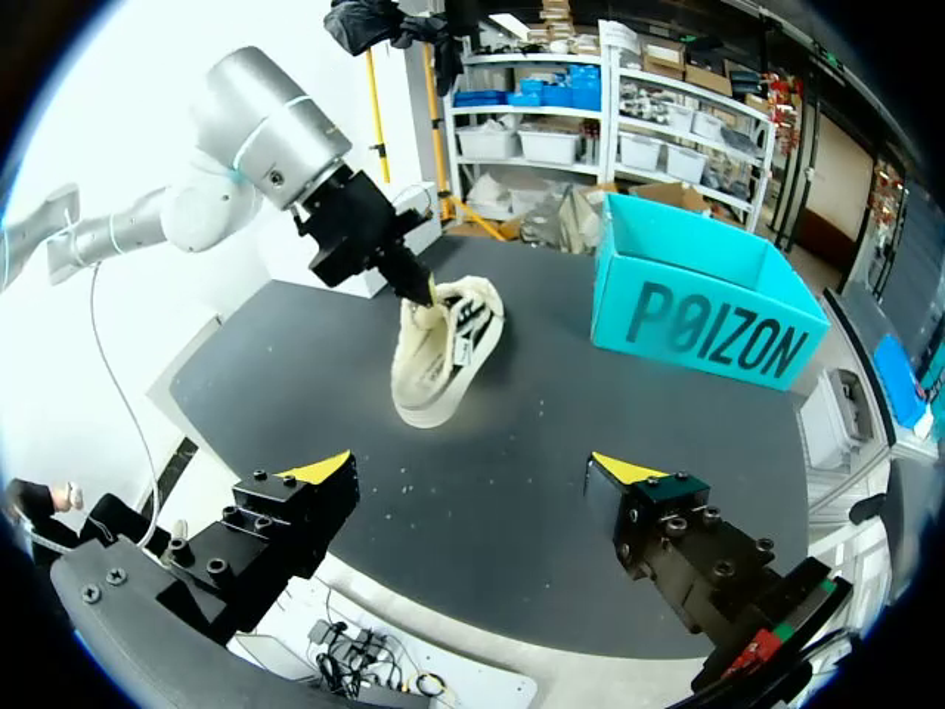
[request] Check this for me: is the shoe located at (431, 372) wider than 60mm? Return a boolean.
[reply] true
[request] In the picture, would the teal shoebox located at (697, 294) be moved right or left to get to the white shoebox located at (287, 251)?
[reply] left
[request] relative to the shoe, is the white shoebox located at (287, 251) left or right in the picture?
[reply] left
[request] Using the white shoebox located at (287, 251) as the baseline, is the shoe closer to the camera or farther from it?
[reply] closer
[request] Vertically in the frame, which direction is the white shoebox located at (287, 251) from the shoe: down or up?
[reply] up
[request] With respect to the camera, is the teal shoebox located at (697, 294) moved farther or closer when it's brought to the white shoebox located at (287, 251)?
[reply] farther
